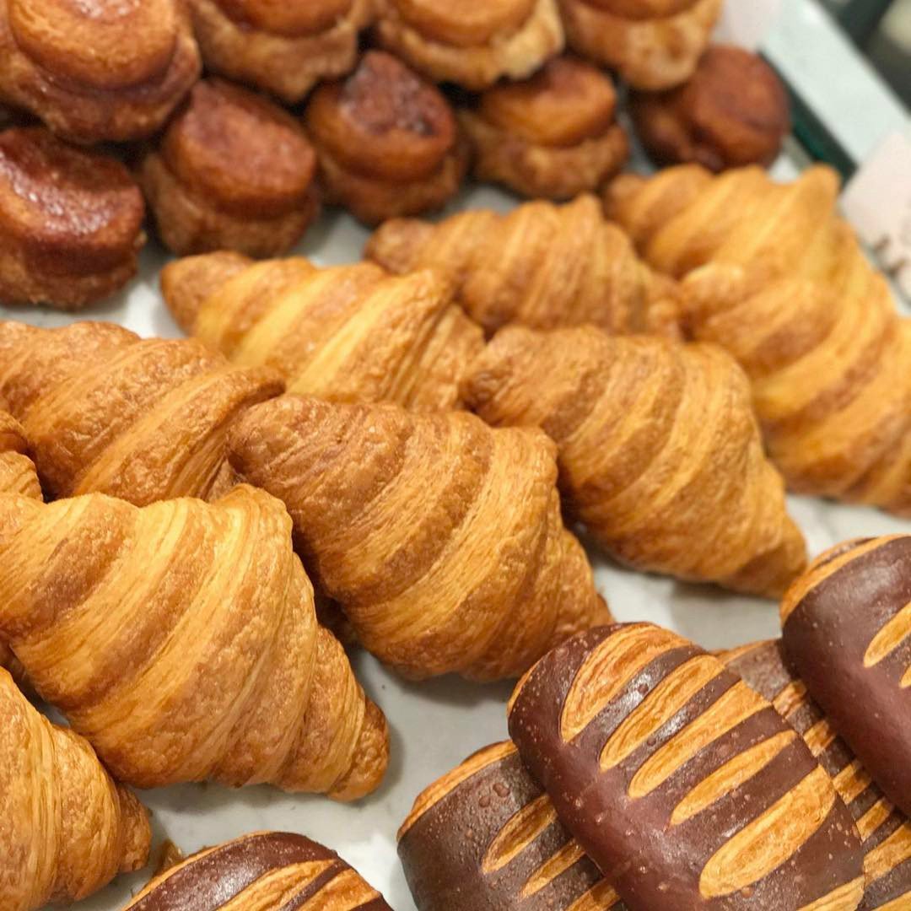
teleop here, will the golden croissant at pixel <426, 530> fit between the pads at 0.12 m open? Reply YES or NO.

YES

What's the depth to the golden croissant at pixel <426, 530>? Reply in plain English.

Approximately 0.466 m.

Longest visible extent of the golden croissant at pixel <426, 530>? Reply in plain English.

Around 0.135 m, longest side.

